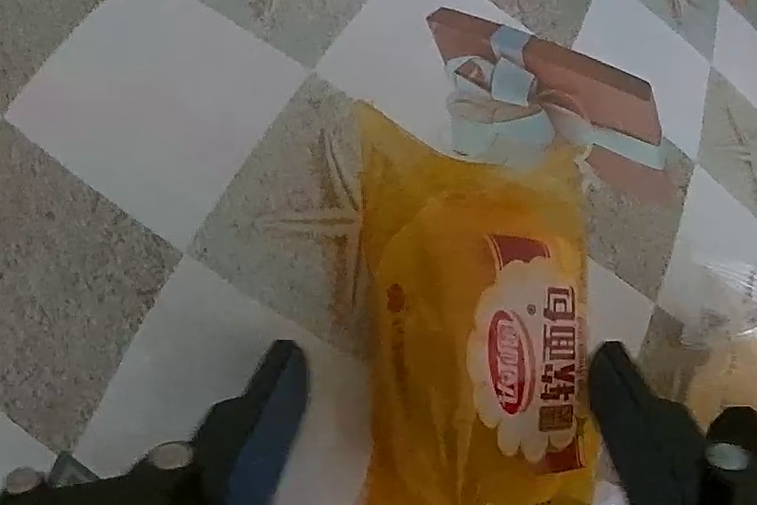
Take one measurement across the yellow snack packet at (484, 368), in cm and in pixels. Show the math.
Actual span ≈ 4.7 cm
Endpoints: (373, 360), (585, 377)
Span in the image = √((585 - 373)² + (377 - 360)²) = 213 px
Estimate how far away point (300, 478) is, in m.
0.118
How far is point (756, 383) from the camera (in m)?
0.141
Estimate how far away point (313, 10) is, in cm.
15.2
